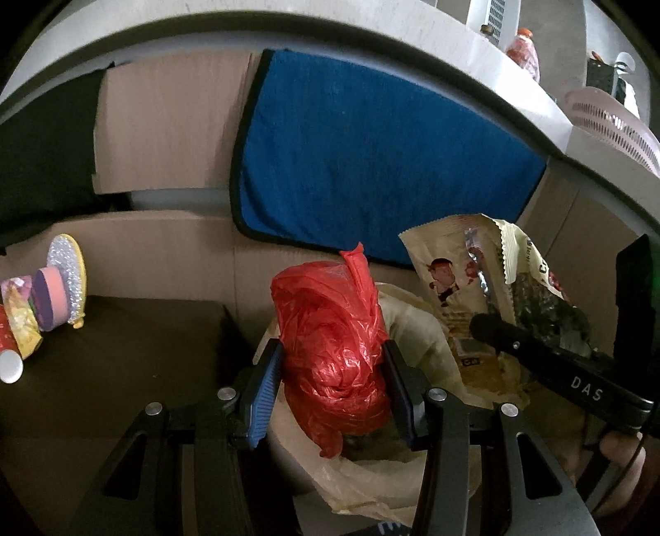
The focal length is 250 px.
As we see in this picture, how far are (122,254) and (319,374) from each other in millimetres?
268

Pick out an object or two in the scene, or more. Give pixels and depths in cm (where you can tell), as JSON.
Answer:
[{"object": "cup", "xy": [10, 360]}, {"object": "crumpled red plastic bag", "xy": [334, 351], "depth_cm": 9.5}, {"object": "pink basket", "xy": [615, 124]}, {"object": "blue towel", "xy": [371, 157], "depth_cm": 20.7}, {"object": "cream plastic bag", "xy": [417, 330], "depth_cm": 29.3}, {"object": "pale counter", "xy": [454, 41]}]

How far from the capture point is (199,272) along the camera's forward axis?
0.832 feet

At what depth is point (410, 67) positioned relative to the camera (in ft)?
0.558

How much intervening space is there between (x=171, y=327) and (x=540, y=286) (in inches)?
13.09

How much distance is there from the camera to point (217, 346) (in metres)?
0.239

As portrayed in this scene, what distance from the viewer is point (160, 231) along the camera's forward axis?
21.3 cm

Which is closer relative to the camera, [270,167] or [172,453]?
[172,453]

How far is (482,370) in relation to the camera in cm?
16.6

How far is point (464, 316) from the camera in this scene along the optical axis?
165mm

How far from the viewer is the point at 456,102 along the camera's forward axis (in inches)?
7.22

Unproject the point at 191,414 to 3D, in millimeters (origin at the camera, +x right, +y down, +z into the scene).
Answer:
(-45, 44, 65)

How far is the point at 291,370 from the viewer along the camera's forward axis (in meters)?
0.099

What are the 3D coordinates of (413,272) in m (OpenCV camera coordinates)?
(0.109, -0.007, 0.323)

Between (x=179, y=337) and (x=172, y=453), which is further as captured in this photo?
(x=179, y=337)

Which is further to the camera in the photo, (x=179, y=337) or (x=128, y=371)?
(x=179, y=337)

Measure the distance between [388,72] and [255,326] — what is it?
0.334 metres

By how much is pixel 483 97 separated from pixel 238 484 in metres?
0.336
